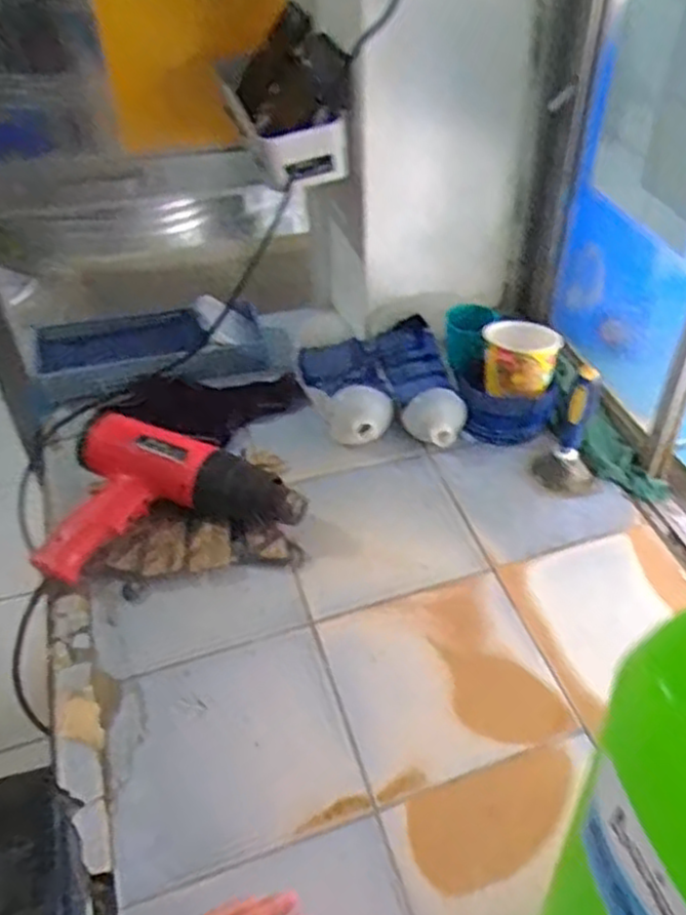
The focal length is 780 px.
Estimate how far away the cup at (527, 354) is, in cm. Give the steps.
Edges: (483, 343), (564, 343)
Real size across the line of sight ≈ 10.4 cm
Apparent size = 564 - 483 = 81 px
Depth = focal length · real size / apparent size = 780 · 10.4 / 81 = 100.1 cm
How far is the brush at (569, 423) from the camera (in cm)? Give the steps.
Edges: (596, 369), (543, 486)
Real size across the line of sight ≈ 15.2 cm
Apparent size = √((596 - 543)² + (486 - 369)²) = 128 px
Depth = focal length · real size / apparent size = 780 · 15.2 / 128 = 92.6 cm
